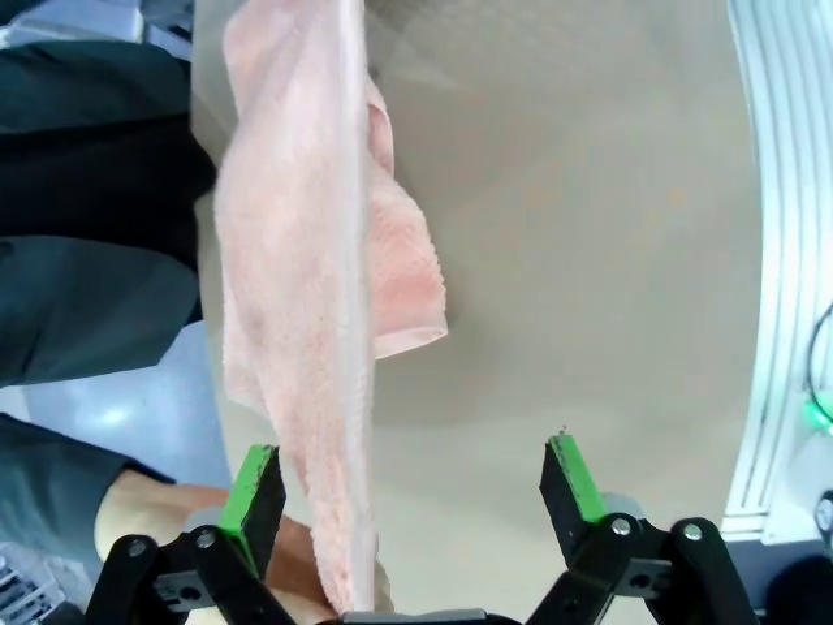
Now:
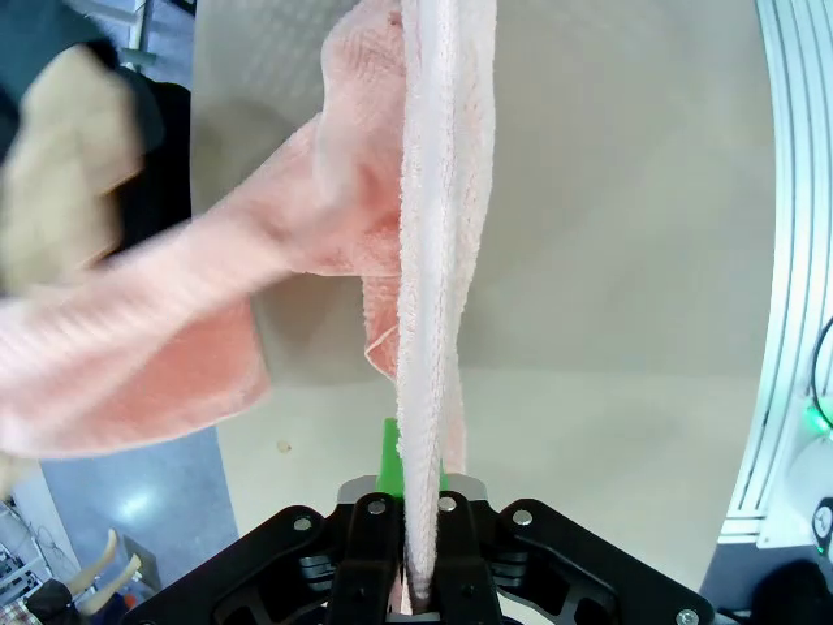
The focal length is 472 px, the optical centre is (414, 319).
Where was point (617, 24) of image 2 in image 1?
[596, 37]
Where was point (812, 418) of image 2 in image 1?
[811, 413]
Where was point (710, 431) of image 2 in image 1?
[704, 429]
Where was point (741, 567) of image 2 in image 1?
[751, 566]
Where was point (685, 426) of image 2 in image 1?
[679, 425]
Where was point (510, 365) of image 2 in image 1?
[506, 372]
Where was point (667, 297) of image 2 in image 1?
[655, 300]
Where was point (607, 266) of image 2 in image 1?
[595, 273]
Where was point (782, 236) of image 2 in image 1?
[771, 235]
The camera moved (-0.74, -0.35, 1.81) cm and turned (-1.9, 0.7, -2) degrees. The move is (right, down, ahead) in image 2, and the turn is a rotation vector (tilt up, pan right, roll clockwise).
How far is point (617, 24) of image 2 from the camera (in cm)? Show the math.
Same point in image 1: (596, 37)
Lens distortion: too large to triangulate
Estimated depth ≈ 32.7 cm
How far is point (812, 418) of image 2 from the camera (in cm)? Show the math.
Same point in image 1: (811, 413)
Lens distortion: too large to triangulate
Estimated depth ≈ 46.0 cm
